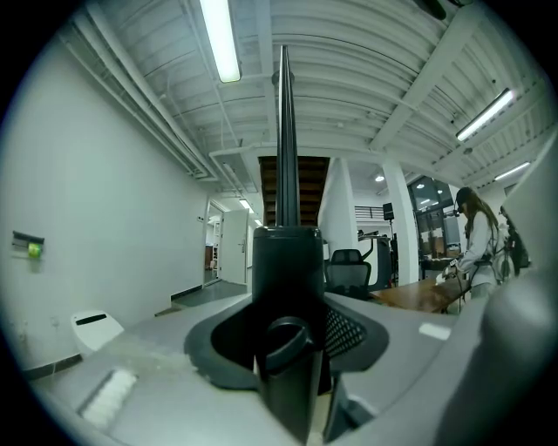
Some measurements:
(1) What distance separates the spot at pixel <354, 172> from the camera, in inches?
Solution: 98.4 inches
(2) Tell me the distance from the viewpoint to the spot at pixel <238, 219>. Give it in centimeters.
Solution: 343.4 centimeters
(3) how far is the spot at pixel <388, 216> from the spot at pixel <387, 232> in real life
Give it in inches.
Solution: 83.0 inches
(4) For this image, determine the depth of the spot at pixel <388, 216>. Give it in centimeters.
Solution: 209.2 centimeters
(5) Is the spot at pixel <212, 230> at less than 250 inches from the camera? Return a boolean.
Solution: true
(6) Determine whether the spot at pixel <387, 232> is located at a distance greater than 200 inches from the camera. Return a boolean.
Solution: false
